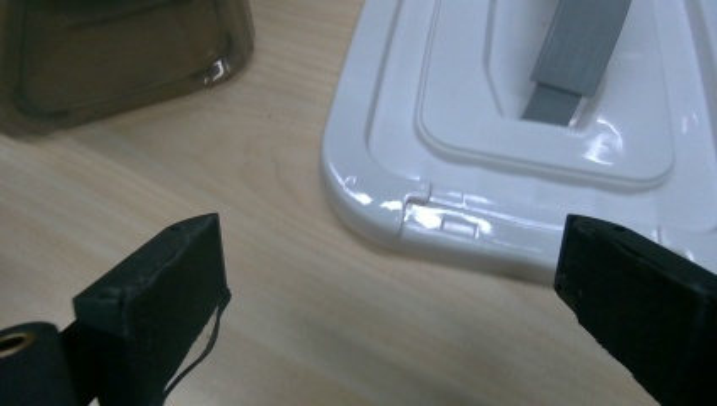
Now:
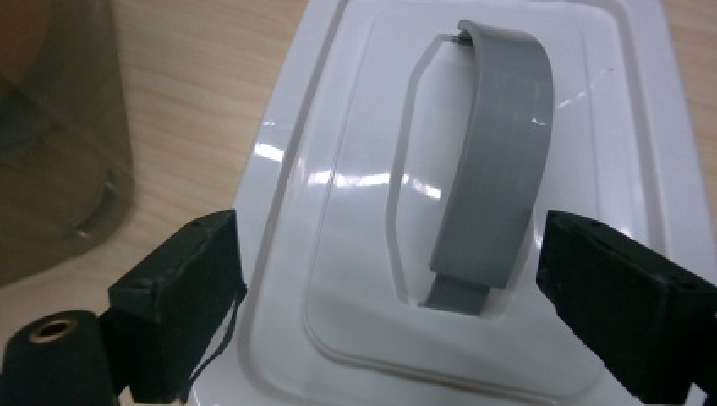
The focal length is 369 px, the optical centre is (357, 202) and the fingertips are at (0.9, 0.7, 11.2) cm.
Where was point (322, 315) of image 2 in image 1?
[435, 110]
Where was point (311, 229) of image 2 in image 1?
[420, 52]
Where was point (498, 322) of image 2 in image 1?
[583, 134]
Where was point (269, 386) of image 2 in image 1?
[390, 172]
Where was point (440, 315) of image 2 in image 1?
[534, 127]
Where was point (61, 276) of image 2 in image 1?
[190, 106]
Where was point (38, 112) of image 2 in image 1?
out of view
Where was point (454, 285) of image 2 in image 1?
[550, 95]
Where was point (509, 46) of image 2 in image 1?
out of view
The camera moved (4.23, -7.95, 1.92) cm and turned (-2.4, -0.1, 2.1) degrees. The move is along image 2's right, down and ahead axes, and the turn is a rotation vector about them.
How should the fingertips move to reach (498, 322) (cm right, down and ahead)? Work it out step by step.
In image 1: (583, 134)
Lens distortion: small
Corrected for the turn = (583, 134) rotated by (2.4, 0.1, -2.1) degrees = (583, 109)
Disparity in y = 109 − 322 = -213 px
Pixels from centre = 109 − 202 = -93 px
Depth = (focal length × move down − pixels from centre × move ahead) / disparity = (369 × (-7.95) − (-93) × 1.92) / (-213) = (-2933.55 − (-178.56)) / (-213) = -2754.99 / (-213) = 12.9 cm
Right of the camera = (x − centre x) × depth / focal length = (498 − 357) × 12.9 / 369 = 4.9 cm
Down from the camera = (y − centre y) × depth / focal length = (322 − 202) × 12.9 / 369 = 4.2 cm
From the fingertips = (right, down, depth) − fingertips = (4.9, 4.2, 12.9) − (0.9, 0.7, 11.2) = (4.0, 3.5, 1.7) cm
Would closing now pinch that exact spot? no
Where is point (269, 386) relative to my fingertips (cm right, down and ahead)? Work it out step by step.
In image 1: (390, 172)
Lens distortion: small
Corrected for the turn = (390, 172) rotated by (2.4, 0.1, -2.1) degrees = (389, 155)
Disparity in y = 155 − 386 = -231 px
Pixels from centre = 155 − 202 = -47 px
Depth = (focal length × move down − pixels from centre × move ahead) / disparity = (369 × (-7.95) − (-47) × 1.92) / (-231) = (-2933.55 − (-90.24)) / (-231) = -2843.31 / (-231) = 12.3 cm
Right of the camera = (x − centre x) × depth / focal length = (269 − 357) × 12.3 / 369 = -2.9 cm
Down from the camera = (y − centre y) × depth / focal length = (386 − 202) × 12.3 / 369 = 6.1 cm
From the fingertips = (right, down, depth) − fingertips = (-2.9, 6.1, 12.3) − (0.9, 0.7, 11.2) = (-3.8, 5.4, 1.1) cm
Would closing now pinch that exact spot? no
